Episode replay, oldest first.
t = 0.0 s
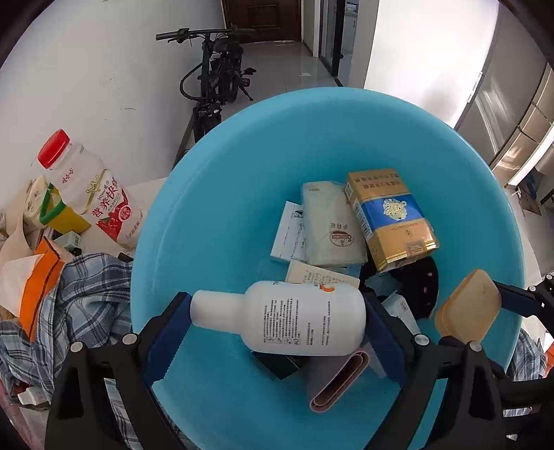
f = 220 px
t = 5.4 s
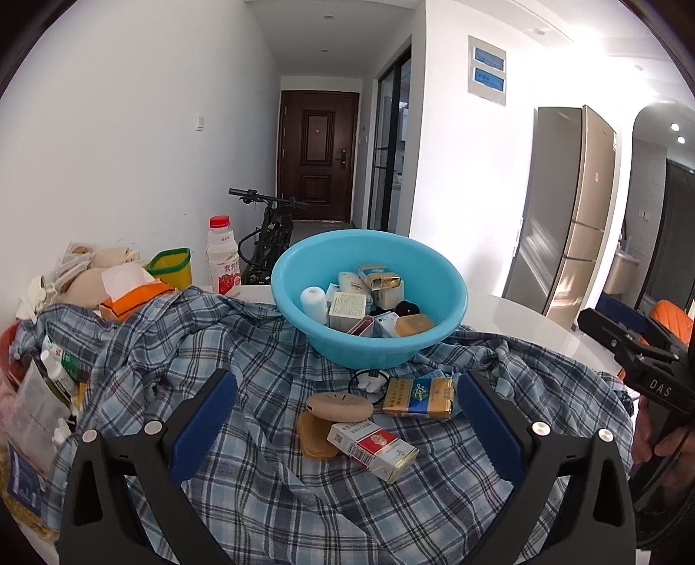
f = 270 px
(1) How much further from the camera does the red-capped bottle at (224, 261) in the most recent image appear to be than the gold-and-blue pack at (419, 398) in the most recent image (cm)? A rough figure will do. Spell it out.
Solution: sixteen centimetres
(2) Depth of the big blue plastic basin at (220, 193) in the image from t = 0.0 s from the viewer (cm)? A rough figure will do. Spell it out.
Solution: fourteen centimetres
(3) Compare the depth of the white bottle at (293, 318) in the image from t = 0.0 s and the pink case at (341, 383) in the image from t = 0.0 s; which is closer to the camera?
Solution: the white bottle
